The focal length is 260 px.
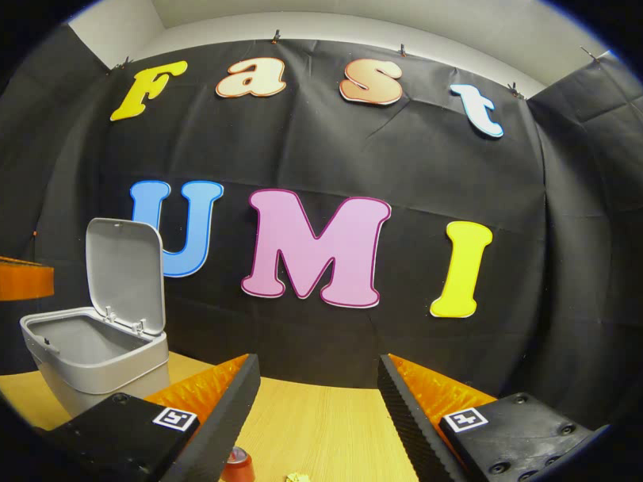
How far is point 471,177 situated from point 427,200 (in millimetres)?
191

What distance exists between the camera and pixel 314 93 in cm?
67.8

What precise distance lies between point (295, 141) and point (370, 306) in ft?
1.821

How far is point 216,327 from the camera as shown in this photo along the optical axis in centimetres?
66.1

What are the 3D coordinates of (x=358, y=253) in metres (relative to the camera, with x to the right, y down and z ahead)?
(0.096, 0.035, 0.644)

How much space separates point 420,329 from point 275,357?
1.426 feet

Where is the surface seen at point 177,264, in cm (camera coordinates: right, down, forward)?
(-41.5, 7.5, 64.4)

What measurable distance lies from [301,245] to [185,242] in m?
0.336

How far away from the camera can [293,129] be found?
665 mm

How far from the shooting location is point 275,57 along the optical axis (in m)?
0.702

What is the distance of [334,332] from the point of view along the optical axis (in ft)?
2.159

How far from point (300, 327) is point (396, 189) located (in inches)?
19.63

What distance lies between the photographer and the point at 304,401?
544 millimetres

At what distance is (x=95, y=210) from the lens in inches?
22.29

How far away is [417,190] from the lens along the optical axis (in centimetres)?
66.0

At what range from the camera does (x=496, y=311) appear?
0.656 meters

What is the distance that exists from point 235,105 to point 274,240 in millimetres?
513

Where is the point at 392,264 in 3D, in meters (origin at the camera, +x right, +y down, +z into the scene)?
(0.190, 0.070, 0.652)
